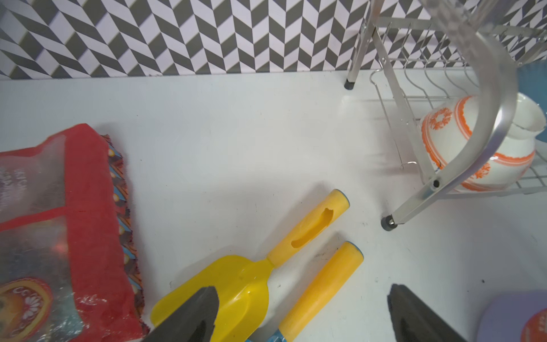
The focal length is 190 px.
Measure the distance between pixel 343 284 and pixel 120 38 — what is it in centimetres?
41.4

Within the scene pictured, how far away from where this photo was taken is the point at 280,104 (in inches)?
12.48

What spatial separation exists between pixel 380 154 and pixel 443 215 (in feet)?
0.354

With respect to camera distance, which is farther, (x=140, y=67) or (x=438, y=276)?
(x=140, y=67)

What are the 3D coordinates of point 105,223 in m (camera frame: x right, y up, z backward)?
(-0.163, -0.036, -0.171)

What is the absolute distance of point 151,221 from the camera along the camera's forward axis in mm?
213

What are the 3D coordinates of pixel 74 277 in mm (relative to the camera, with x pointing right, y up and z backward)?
(-164, -69, -147)

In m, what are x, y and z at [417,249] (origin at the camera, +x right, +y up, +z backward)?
(0.156, -0.077, -0.230)

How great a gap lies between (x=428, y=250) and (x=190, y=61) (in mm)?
426

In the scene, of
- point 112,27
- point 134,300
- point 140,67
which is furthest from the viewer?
point 140,67

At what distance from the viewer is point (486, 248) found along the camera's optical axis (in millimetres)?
238

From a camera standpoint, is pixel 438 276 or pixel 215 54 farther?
pixel 215 54

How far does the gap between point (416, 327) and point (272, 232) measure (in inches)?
6.45

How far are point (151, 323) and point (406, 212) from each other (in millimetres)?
274

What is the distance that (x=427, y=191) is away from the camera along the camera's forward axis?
18.1cm

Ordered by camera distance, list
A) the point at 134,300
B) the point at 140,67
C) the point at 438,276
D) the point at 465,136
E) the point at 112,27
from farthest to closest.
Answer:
the point at 140,67 → the point at 112,27 → the point at 438,276 → the point at 465,136 → the point at 134,300

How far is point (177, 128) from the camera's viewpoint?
0.274m

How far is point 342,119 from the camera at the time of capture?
0.312 m

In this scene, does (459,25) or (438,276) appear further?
(438,276)

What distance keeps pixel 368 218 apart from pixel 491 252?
15.7 centimetres

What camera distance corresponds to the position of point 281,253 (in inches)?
7.84

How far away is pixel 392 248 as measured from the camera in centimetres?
22.8

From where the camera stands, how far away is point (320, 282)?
0.622ft
